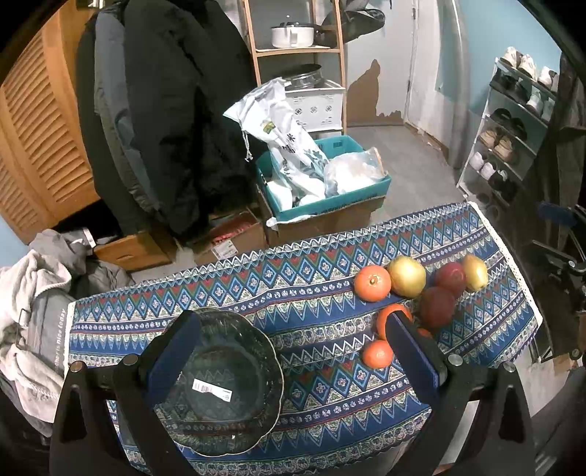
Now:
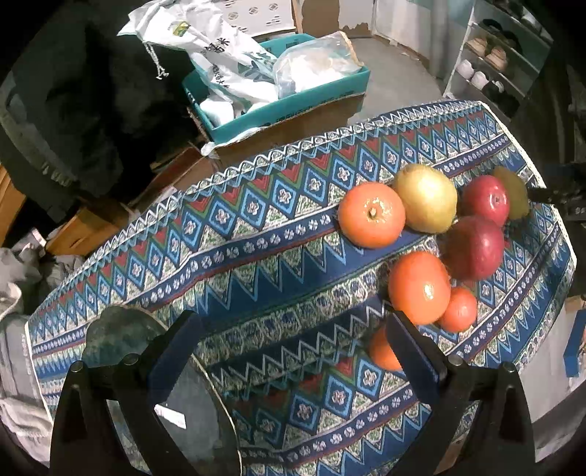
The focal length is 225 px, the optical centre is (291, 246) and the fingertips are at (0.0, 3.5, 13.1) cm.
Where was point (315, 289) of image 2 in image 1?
[336, 320]
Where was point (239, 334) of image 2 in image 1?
[290, 336]
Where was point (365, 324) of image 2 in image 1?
[361, 344]
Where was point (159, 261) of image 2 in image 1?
[239, 290]
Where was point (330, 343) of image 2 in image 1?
[340, 350]
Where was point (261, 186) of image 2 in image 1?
[313, 258]
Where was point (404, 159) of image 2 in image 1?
[400, 251]
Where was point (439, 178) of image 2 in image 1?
[414, 265]
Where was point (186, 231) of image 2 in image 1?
[266, 275]
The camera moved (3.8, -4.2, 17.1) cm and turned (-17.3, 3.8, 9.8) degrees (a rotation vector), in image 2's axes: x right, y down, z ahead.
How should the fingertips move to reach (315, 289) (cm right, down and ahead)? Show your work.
In image 1: (336, 320)
Lens distortion: too large to triangulate
Depth by eye ≈ 21.1 cm
Right of the camera = (x - centre x) × depth / focal length = (315 - 291) × 21.1 / 225 = 2.3 cm
Down from the camera = (y - centre y) × depth / focal length = (289 - 246) × 21.1 / 225 = 4.0 cm
Offset = (right, down, depth) - fingertips = (2.3, 4.0, 21.1) - (0.0, 3.5, 13.1) = (2.3, 0.5, 8.0) cm
If I closed now, would that point be between the fingertips? no
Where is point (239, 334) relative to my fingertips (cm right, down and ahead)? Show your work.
In image 1: (290, 336)
Lens distortion: small
Without the rotation = (290, 336) rotated by (17.3, -3.8, -9.8) degrees = (284, 264)
Shift in y = 264 - 334 = -70 px
Pixels from centre = 264 - 246 = 18 px
Depth = (focal length × move down - pixels from centre × move ahead) / shift = (225 × (-4.2) - 18 × 17.1) / (-70) = (-945 - 307.8) / (-70) = -1252.8 / (-70) = 17.9 cm
Right of the camera ≈ -4.5 cm
Down from the camera ≈ 7.5 cm
Offset = (right, down, depth) - fingertips = (-4.5, 7.5, 17.9) - (0.0, 3.5, 13.1) = (-4.5, 4.0, 4.8) cm
If I closed now, would that point be between the fingertips? no
